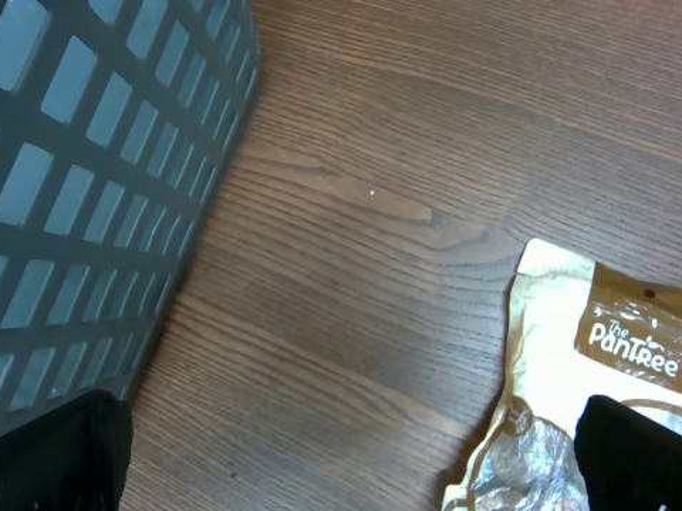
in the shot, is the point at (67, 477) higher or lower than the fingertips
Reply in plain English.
The point at (67, 477) is lower in the shot.
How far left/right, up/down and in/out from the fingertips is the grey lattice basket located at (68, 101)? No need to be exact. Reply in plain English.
91 millimetres to the left, 51 millimetres up and 88 millimetres forward, gripper frame.
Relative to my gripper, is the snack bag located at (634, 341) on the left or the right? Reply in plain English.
Confirmed: right.
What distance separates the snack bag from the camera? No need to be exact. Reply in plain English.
Maybe 273 millimetres.
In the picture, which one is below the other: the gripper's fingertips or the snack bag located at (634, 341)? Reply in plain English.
The gripper's fingertips appear below the snack bag located at (634, 341) in the picture.
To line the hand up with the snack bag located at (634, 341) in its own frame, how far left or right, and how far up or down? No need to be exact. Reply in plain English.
To center the snack bag located at (634, 341) on the tool axis, the gripper moves 174 millimetres to the right and 94 millimetres down.
